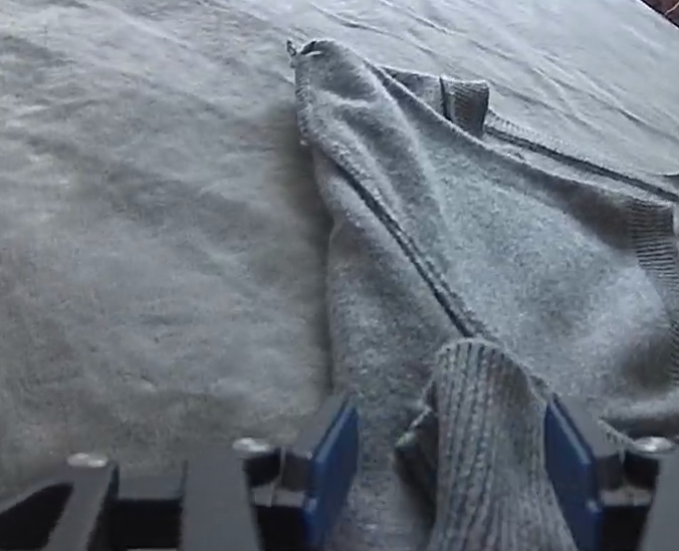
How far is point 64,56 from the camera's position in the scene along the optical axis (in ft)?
0.921

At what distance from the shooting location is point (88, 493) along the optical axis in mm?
90

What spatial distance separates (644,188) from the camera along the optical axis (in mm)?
390

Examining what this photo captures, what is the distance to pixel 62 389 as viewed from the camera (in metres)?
0.167

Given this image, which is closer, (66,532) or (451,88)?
(66,532)

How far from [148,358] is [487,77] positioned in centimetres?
33.0

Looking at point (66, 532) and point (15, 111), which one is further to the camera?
point (15, 111)

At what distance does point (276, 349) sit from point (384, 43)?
26.8 cm

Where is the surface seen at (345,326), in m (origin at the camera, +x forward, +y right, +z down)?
(0.207, 0.001, 0.014)

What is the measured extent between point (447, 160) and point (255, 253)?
0.113 m

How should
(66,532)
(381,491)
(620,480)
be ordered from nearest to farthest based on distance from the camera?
(66,532) < (620,480) < (381,491)

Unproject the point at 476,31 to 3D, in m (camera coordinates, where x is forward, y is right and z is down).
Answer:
(0.513, 0.096, -0.175)

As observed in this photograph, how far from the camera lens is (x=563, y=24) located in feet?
2.116

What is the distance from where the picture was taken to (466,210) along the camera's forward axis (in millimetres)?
284

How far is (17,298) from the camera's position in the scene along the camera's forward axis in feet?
0.592

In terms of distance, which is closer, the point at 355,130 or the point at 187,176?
the point at 187,176

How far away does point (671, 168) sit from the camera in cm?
44.3

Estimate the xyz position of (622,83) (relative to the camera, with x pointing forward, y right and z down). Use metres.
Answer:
(0.560, 0.226, -0.154)

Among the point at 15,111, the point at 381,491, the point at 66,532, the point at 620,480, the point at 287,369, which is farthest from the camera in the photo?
the point at 15,111

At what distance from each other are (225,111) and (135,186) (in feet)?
0.242

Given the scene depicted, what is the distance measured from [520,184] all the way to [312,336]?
5.91 inches

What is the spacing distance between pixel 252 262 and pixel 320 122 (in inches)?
3.01

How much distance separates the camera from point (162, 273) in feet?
0.694
